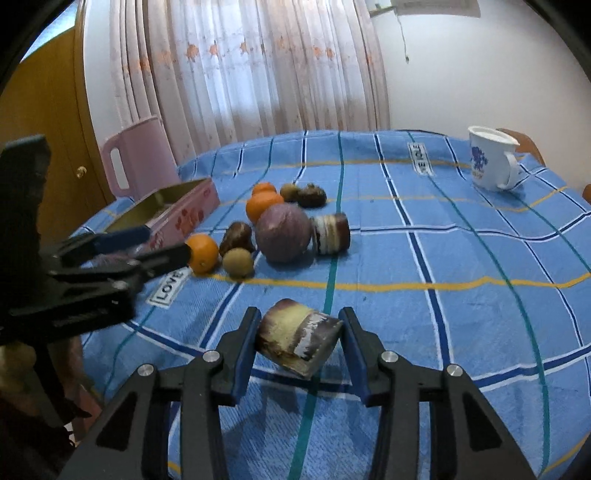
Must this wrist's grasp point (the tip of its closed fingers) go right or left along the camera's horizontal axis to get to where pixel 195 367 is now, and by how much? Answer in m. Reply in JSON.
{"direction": "left", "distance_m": 0.036}

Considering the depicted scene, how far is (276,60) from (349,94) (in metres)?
0.84

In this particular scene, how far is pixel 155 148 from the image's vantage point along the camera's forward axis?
42.3 centimetres

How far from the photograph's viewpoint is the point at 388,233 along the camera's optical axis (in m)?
0.21

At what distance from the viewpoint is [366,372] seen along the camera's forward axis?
6.7 centimetres

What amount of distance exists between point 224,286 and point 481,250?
0.779ft

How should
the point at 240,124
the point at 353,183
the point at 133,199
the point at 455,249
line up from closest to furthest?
the point at 455,249 → the point at 353,183 → the point at 133,199 → the point at 240,124

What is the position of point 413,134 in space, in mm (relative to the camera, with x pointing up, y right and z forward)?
(249, 240, 377)

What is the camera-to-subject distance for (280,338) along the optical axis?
9.1 centimetres

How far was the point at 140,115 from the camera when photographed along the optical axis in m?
0.72

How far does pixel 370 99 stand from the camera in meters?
1.77

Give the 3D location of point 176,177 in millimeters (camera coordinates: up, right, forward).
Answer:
(201, -318, 511)

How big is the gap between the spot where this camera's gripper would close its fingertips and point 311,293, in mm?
39

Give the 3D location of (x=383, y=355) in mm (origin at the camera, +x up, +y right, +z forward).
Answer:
(-37, 31, 72)

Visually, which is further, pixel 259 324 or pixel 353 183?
pixel 353 183

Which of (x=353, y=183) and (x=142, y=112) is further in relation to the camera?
(x=142, y=112)

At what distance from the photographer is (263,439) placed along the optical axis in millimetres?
87

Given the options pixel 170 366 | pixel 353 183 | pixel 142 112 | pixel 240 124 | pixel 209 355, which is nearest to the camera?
pixel 209 355

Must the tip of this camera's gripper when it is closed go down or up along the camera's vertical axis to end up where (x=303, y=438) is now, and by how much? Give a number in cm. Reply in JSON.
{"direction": "down", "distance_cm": 5.6}

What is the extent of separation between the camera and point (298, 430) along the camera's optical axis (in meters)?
0.09

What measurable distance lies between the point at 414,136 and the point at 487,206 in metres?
0.23

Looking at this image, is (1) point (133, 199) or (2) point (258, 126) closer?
(1) point (133, 199)

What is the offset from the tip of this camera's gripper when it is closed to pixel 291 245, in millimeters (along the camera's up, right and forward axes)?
(43, -6, 51)

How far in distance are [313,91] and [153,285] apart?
5.548ft

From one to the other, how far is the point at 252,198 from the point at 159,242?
0.12 metres

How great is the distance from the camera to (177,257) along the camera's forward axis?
5.37 inches

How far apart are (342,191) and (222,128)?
1.12 metres
